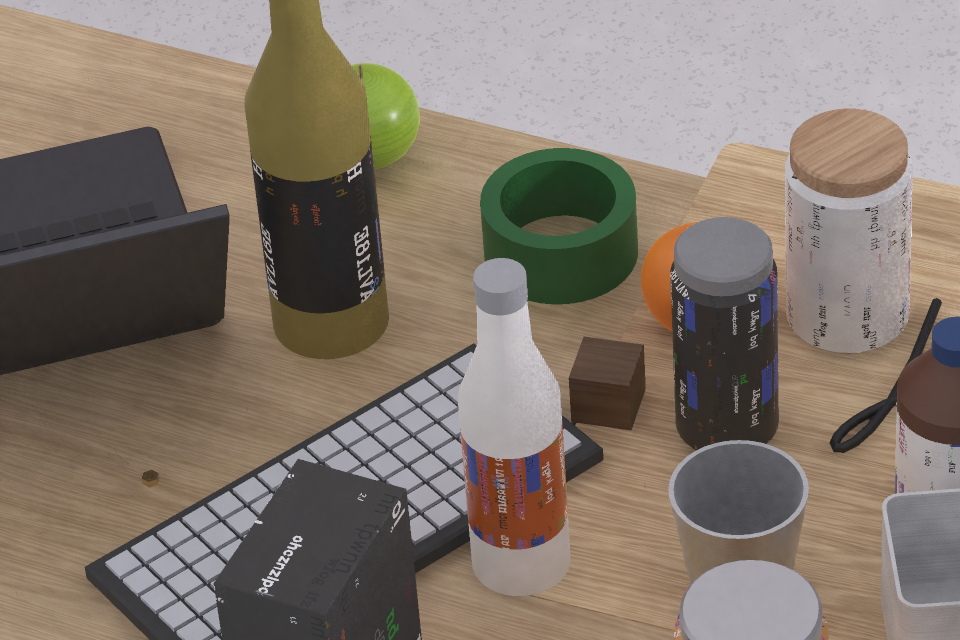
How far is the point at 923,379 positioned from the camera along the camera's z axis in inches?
88.40

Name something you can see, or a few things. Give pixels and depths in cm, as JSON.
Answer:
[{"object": "cup", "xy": [738, 505], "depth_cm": 227.9}, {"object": "jar", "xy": [725, 333], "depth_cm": 229.2}]

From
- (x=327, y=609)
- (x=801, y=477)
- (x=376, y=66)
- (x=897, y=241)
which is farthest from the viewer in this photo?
(x=376, y=66)

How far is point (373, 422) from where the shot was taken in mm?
2387

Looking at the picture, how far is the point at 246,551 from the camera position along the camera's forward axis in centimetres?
211.1

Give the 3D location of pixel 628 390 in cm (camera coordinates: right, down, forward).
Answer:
(9.2, 4.4, 236.9)

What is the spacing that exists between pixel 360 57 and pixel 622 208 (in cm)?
125.8

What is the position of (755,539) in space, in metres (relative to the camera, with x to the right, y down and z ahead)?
(0.159, 0.126, 2.197)

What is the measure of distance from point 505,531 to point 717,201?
0.39 m

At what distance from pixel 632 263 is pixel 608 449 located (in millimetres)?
171

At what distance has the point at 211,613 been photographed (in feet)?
7.46

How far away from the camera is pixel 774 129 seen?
358.8cm

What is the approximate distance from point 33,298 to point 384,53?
1391mm

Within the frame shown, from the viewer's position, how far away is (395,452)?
2.37 m

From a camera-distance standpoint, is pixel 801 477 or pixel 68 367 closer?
pixel 801 477

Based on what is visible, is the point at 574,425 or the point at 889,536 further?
the point at 574,425

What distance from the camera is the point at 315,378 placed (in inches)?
96.36

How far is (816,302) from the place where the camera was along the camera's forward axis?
240.5cm
